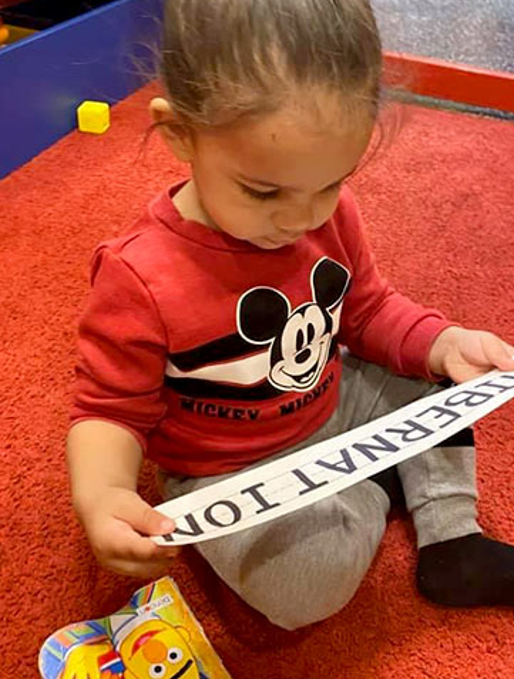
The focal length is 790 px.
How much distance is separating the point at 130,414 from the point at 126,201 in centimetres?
74

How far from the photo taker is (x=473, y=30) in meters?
1.98

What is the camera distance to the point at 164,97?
553 mm

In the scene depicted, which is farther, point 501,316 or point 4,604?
point 501,316

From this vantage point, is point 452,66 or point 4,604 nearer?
point 4,604

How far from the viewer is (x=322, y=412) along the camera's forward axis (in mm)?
718

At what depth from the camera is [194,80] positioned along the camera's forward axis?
0.51 meters

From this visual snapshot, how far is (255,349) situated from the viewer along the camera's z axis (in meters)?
0.63

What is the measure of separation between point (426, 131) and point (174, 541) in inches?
50.0

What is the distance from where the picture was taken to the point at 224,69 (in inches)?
19.6

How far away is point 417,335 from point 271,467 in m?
0.24

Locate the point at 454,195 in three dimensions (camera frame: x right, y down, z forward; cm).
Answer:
(34, -25, 135)

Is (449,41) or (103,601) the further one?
(449,41)

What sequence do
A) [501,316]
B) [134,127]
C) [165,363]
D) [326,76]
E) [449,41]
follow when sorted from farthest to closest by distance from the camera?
[449,41] → [134,127] → [501,316] → [165,363] → [326,76]

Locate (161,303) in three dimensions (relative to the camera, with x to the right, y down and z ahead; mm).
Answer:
(-70, -26, 581)

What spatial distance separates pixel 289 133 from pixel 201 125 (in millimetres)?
65

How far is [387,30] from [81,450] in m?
0.47

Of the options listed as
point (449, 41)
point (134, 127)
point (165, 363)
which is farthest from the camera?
point (449, 41)

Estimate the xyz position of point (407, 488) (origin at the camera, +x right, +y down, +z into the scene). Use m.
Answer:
(0.15, 0.14, 0.76)

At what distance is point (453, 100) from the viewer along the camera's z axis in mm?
1714

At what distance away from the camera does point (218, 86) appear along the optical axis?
1.65ft

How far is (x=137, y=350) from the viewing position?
1.92 ft

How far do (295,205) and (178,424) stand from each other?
0.23 meters
